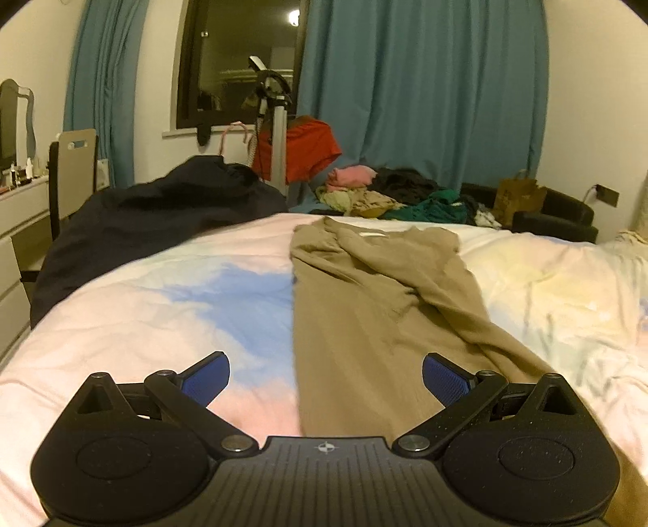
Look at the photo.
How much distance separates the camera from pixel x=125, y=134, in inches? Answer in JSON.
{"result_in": 50.9}
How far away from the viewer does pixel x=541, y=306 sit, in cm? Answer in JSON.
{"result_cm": 43.1}
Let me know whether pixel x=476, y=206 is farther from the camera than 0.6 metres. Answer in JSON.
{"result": true}
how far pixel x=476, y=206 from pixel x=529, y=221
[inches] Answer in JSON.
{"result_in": 11.5}
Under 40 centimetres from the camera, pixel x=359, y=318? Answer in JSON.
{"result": true}
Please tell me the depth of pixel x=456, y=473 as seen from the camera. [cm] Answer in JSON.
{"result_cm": 4.8}
